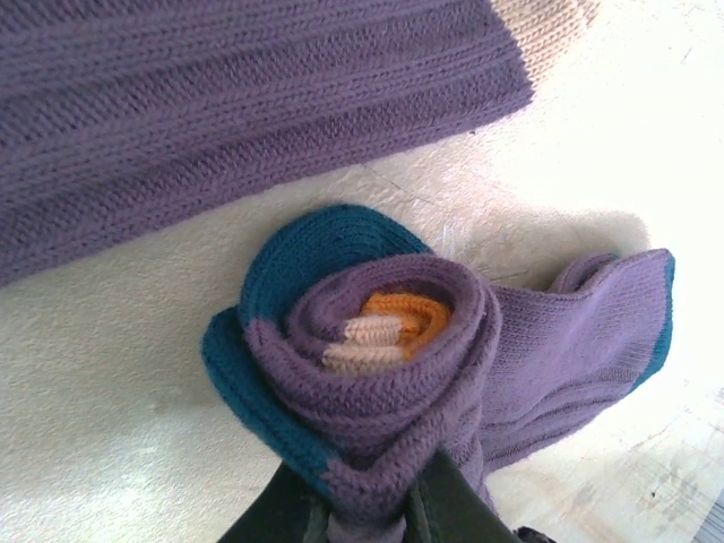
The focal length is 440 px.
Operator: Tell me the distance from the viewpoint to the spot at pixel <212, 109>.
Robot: 6.5 cm
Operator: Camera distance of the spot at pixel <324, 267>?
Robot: 9.3 cm
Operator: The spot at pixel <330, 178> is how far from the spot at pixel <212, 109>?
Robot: 3.3 cm
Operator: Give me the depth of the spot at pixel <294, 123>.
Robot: 7.1 cm
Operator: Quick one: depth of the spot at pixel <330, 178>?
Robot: 9.3 cm
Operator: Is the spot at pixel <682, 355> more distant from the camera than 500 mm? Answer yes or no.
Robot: no
